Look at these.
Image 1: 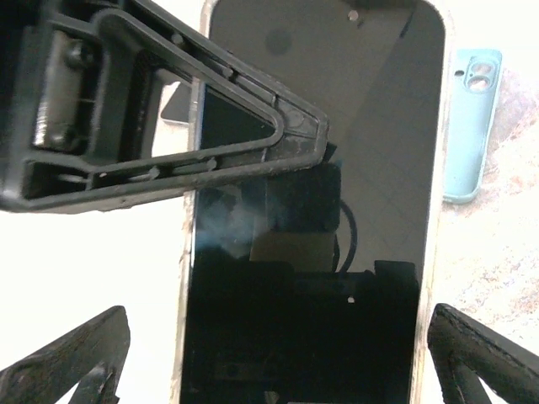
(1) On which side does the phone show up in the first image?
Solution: right
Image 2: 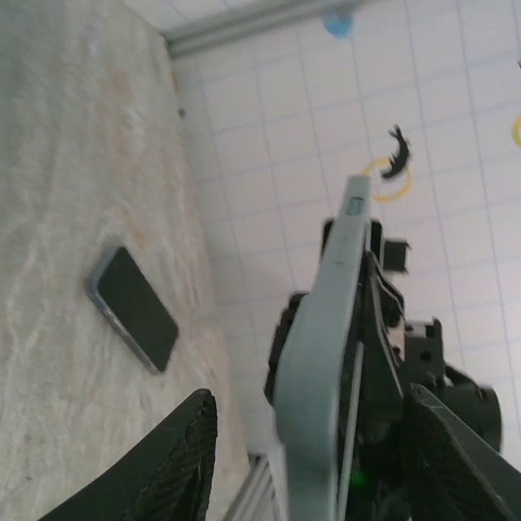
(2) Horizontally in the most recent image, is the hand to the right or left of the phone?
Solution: right
